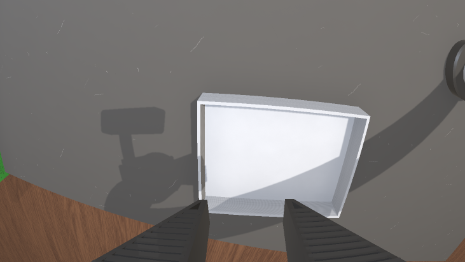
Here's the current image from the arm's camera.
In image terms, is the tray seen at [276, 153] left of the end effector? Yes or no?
No
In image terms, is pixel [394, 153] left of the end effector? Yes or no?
No
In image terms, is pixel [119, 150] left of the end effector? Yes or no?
Yes
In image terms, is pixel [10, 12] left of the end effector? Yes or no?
Yes
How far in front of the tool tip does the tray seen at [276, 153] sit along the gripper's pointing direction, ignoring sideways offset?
20.1 centimeters
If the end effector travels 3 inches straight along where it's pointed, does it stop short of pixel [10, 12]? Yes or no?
Yes
